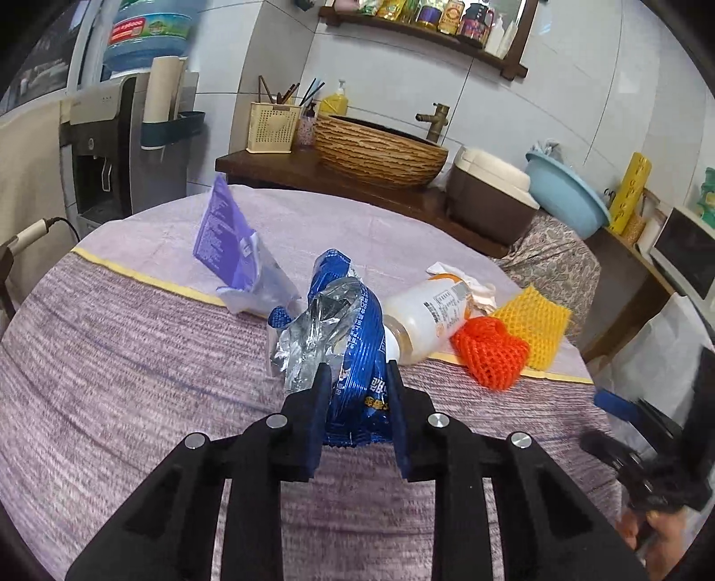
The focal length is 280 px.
Point [453, 312] closer than the blue bowl located at [568, 191]? Write 1 for yes and 0 for no. 1
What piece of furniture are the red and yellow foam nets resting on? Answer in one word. Table
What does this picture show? A black gripper holds a crumpled wrapper over a cloth-covered table with other packaging, a bottle and foam netting, in a tiled room with a basin and a water dispenser.
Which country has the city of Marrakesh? Morocco
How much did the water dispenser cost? The photo can't tell us its price.
